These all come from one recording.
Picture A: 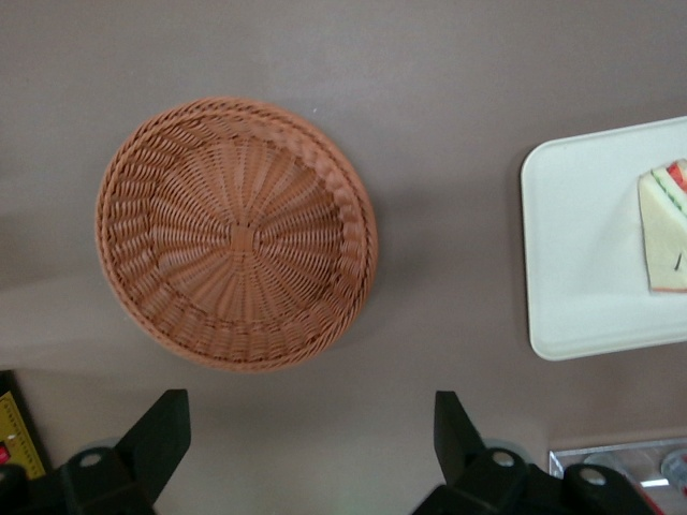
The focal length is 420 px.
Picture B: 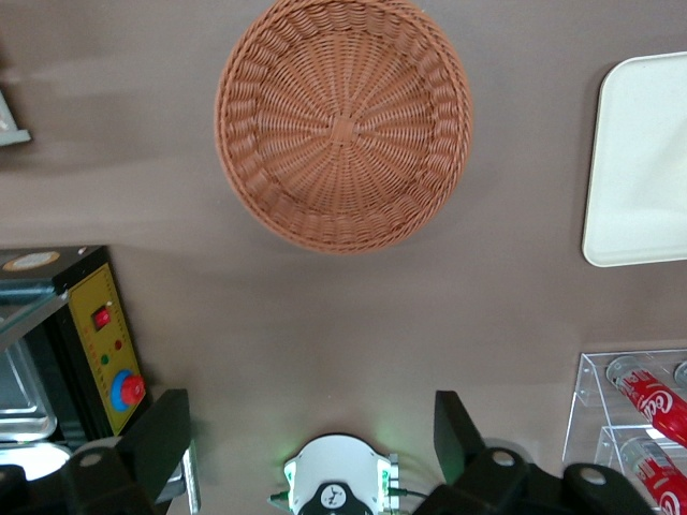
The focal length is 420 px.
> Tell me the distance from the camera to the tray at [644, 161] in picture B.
21.0 in
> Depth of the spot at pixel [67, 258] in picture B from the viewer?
21.3 in
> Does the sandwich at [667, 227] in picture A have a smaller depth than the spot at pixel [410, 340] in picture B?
yes
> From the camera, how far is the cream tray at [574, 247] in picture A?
19.0 in
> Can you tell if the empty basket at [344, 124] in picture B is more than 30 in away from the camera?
no
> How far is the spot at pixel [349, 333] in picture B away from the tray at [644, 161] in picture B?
18.1 in
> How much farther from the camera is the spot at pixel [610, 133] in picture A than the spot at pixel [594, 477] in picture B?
13.7 in
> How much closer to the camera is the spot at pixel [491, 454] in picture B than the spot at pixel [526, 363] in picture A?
16.6 in
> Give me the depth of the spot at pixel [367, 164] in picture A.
18.0 in
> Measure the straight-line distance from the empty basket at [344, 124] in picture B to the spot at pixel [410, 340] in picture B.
13.1 in
